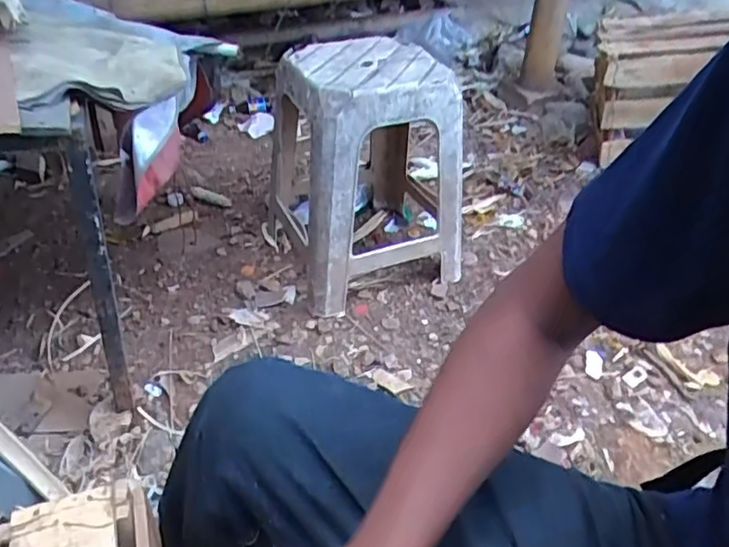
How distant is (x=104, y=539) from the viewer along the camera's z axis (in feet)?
1.708

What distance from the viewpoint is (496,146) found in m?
2.040

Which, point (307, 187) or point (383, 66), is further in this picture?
point (307, 187)

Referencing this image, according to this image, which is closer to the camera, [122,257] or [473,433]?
[473,433]

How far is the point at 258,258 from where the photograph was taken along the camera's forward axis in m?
1.491

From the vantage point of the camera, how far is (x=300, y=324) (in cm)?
129.5

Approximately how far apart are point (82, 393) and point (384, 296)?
2.104 feet

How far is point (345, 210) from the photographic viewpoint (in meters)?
1.178

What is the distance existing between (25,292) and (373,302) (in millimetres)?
751

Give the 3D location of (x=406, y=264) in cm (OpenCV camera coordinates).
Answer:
(9.7, -2.1, 142.3)

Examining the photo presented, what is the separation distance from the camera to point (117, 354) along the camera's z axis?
98.2cm

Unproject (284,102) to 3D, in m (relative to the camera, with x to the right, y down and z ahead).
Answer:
(-0.165, -0.353, 1.277)

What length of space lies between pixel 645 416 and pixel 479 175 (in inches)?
37.45

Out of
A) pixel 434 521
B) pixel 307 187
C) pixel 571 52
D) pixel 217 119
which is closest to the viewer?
pixel 434 521

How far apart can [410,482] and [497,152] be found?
1.749 metres

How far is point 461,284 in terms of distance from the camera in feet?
4.667

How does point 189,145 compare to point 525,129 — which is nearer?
point 189,145

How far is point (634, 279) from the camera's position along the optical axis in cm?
33.2

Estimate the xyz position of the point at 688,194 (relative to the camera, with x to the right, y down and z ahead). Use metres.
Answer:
(0.163, -0.040, 0.311)

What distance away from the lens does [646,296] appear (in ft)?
1.087

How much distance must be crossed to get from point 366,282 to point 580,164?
939 mm

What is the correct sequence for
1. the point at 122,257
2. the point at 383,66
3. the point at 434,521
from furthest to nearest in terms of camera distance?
the point at 122,257, the point at 383,66, the point at 434,521

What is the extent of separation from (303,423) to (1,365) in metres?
0.963
